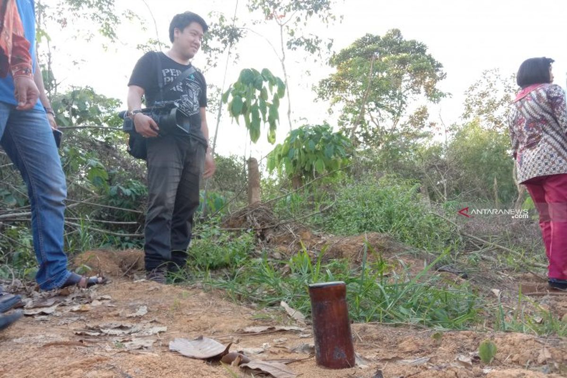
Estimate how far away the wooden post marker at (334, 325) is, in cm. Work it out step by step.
Edges: (327, 282), (336, 369)
True size parallel to the image plane ~ 27.7 cm
Size in pixels = sqrt((336 - 327)**2 + (369 - 282)**2) = 87 px
Focal length ~ 590 px
Depth = focal length * true size / size in pixels = 590 * 27.7 / 87 = 187.9 cm
